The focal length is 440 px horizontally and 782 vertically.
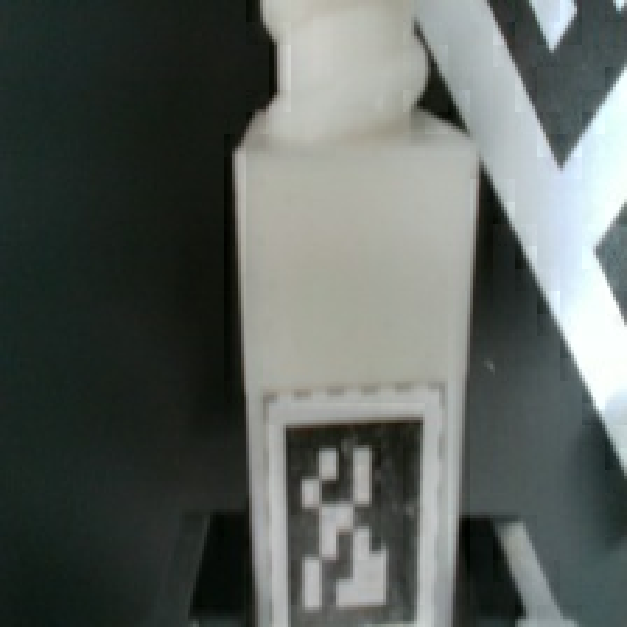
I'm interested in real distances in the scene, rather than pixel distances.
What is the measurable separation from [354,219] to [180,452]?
5.7 centimetres

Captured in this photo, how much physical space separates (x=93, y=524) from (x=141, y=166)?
45mm

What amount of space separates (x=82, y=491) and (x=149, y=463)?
0.047 ft

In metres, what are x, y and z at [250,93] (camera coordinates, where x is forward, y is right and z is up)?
(0.082, -0.013, 0.023)

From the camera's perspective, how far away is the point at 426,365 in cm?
5.7

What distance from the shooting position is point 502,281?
0.094m

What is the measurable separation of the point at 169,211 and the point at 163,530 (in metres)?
0.040

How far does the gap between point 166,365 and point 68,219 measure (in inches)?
0.93

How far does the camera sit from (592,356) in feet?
0.324

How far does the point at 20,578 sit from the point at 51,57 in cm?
6.3

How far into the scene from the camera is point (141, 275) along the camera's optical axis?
87mm

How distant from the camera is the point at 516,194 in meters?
0.090

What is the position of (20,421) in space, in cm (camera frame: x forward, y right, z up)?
(8.9, -6.0, -1.3)

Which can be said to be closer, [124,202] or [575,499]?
[124,202]

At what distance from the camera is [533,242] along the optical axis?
0.093m

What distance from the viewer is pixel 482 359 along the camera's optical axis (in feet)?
0.316

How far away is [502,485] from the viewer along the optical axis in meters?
0.103

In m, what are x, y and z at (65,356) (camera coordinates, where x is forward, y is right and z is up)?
(0.088, -0.050, -0.005)

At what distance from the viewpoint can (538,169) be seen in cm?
9.0
